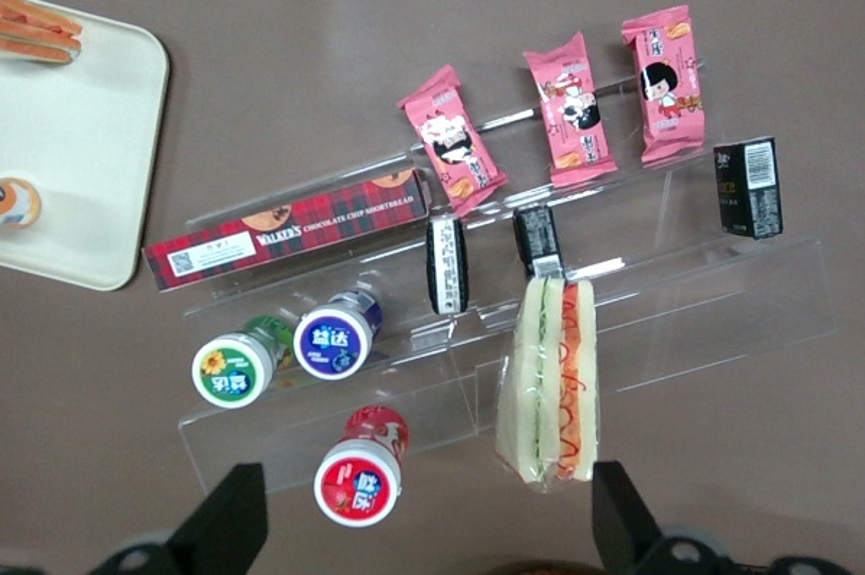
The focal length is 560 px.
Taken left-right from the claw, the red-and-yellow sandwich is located 2.4 in to the right.
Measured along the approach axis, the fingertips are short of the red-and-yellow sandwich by 8.2 in.
